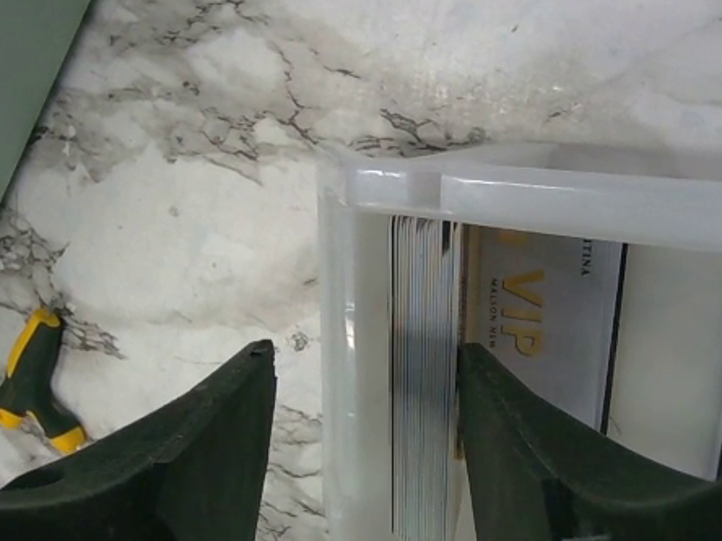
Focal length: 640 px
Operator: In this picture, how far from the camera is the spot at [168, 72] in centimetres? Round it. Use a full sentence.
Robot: The spot at [168, 72] has a depth from the camera of 25cm.
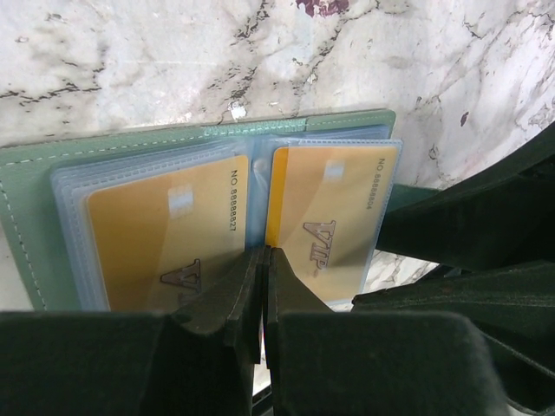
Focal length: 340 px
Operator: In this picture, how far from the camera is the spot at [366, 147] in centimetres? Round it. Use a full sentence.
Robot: The spot at [366, 147] has a depth from the camera of 14cm.
